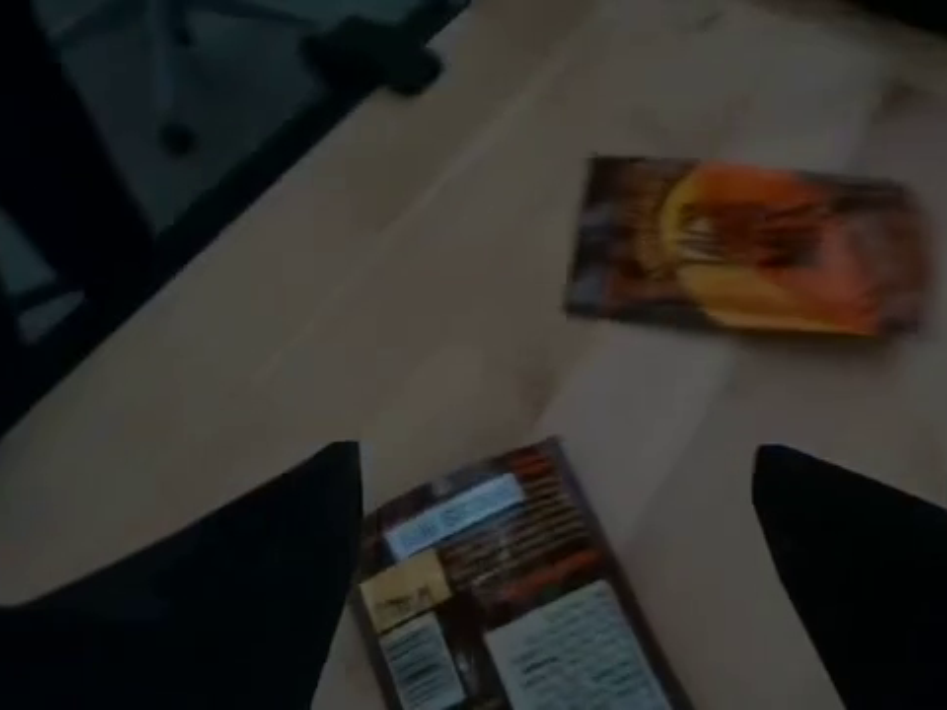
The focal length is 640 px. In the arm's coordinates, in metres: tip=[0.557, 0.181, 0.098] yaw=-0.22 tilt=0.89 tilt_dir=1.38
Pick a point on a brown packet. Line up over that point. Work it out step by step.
Brown packet: at (504, 594)
Spot straight below the gripper: (554, 573)
Offset right in the picture ≈ -0.015 m
Offset up in the picture ≈ -0.006 m
Picture right, in the arm's axes = (cos(yaw), sin(yaw)) = (cos(-0.22), sin(-0.22)) = (0.976, -0.218)
Picture up, in the arm's axes = (-sin(yaw), cos(yaw)) = (0.218, 0.976)
Move = offset right × picture right + offset up × picture up = -0.015 × (0.976, -0.218) + (-0.006) × (0.218, 0.976) = (-0.016, -0.003) m
New position = tip + move = (0.557, 0.181) + (-0.016, -0.003) = (0.541, 0.178) m
Length of the move = √((-0.016)² + (-0.003)²) = 0.016 m
Already lined up (within 0.02 m)? 0.016 < 0.02, so yes
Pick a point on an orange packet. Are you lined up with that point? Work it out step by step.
Orange packet: at (750, 245)
Spot straight below the gripper: (554, 573)
Offset right in the picture ≈ 0.077 m
Offset up in the picture ≈ 0.117 m
Picture right, in the arm's axes = (cos(yaw), sin(yaw)) = (cos(-0.22), sin(-0.22)) = (0.976, -0.218)
Picture up, in the arm's axes = (-sin(yaw), cos(yaw)) = (0.218, 0.976)
Move = offset right × picture right + offset up × picture up = 0.077 × (0.976, -0.218) + 0.117 × (0.218, 0.976) = (0.101, 0.097) m
New position = tip + move = (0.557, 0.181) + (0.101, 0.097) = (0.658, 0.278) m
Length of the move = √(0.101² + 0.097²) = 0.140 m
Lined up (within 0.02 m)? 0.140 ≥ 0.02, so no
